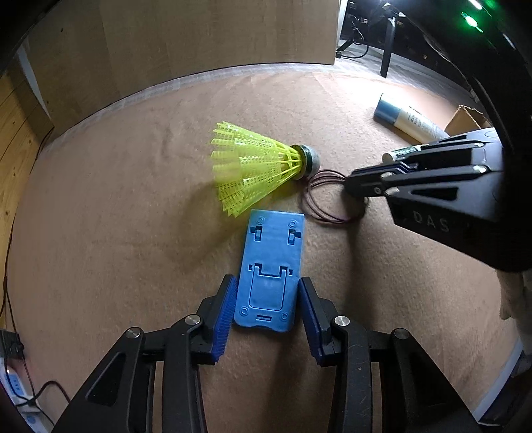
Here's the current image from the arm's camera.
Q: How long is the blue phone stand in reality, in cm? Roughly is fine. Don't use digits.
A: Seven centimetres.
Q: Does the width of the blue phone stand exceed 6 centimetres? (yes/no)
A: No.
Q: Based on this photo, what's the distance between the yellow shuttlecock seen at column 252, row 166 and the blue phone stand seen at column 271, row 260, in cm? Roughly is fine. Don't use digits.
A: Five centimetres.
